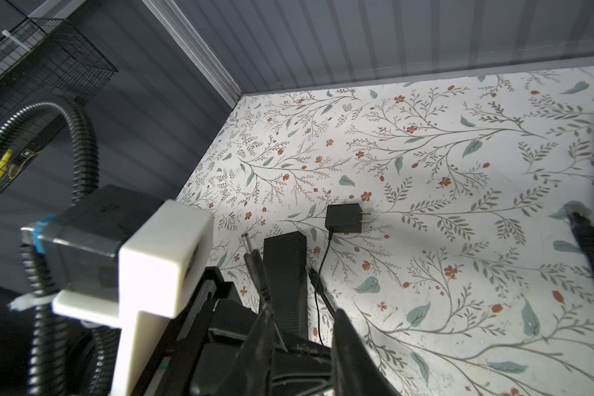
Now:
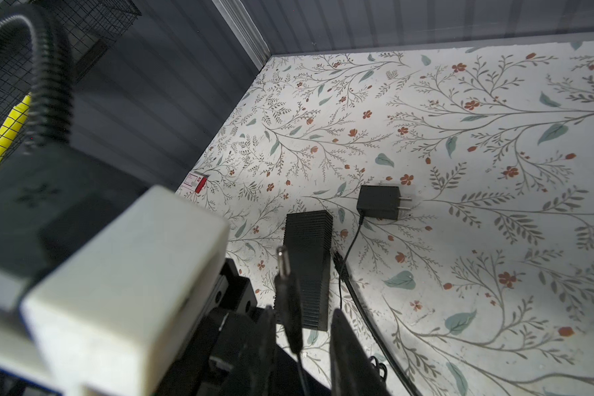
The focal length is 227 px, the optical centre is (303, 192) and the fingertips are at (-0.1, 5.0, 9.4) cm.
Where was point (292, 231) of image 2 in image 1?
[270, 254]
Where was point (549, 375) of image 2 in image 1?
[489, 348]
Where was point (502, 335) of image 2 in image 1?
[451, 320]
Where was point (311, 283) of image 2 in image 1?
[289, 299]
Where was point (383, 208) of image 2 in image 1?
[347, 223]
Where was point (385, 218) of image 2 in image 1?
[350, 232]
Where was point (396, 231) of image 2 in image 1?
[361, 242]
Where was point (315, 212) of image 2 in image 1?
[290, 234]
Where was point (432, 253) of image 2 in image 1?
[391, 258]
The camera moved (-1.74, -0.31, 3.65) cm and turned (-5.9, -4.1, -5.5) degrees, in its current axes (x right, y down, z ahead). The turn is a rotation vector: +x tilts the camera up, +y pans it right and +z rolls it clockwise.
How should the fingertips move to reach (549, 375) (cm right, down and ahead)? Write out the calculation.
Match in image 1: (489, 348)
Lens distortion: small
With the camera's turn undone = (489, 348) rotated by (5.9, 4.1, 5.5) degrees = (489, 341)
Disparity in x = 489 − 549 = -60 px
Pixels from centre = 489 − 303 = 186 px
Depth = (focal length × move right − pixels from centre × move ahead) / disparity = (227 × (-1.74) − 186 × 3.65) / (-60) = (-394.98 − 678.9) / (-60) = -1073.88 / (-60) = 17.9 cm
Right of the camera ≈ 19.5 cm
Down from the camera ≈ 13.6 cm
From the fingertips = (right, down, depth) − fingertips = (19.5, 13.6, 17.9) − (-0.1, 5.0, 9.4) = (19.6, 8.6, 8.5) cm
Between the fingers? no
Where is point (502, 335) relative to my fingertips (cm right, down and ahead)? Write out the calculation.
Match in image 1: (451, 320)
Lens distortion: small
With the camera's turn undone = (451, 320) rotated by (5.9, 4.1, 5.5) degrees = (454, 310)
Disparity in x = 454 − 502 = -48 px
Pixels from centre = 454 − 303 = 151 px
Depth = (focal length × move right − pixels from centre × move ahead) / disparity = (227 × (-1.74) − 151 × 3.65) / (-48) = (-394.98 − 551.15) / (-48) = -946.13 / (-48) = 19.7 cm
Right of the camera ≈ 17.5 cm
Down from the camera ≈ 11.8 cm
From the fingertips = (right, down, depth) − fingertips = (17.5, 11.8, 19.7) − (-0.1, 5.0, 9.4) = (17.6, 6.8, 10.3) cm
Between the fingers? no
